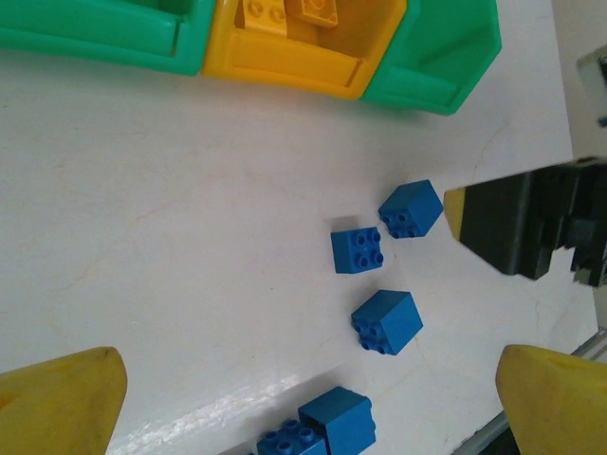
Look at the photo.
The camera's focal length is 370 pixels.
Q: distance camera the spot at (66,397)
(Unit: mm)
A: Roughly 74 mm.
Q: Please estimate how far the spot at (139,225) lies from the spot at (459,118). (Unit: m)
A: approx 0.346 m
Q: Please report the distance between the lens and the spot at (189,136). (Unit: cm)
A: Depth: 22.8 cm.
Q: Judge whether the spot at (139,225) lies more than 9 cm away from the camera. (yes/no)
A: Yes.
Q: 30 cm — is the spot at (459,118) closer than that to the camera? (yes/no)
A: No.
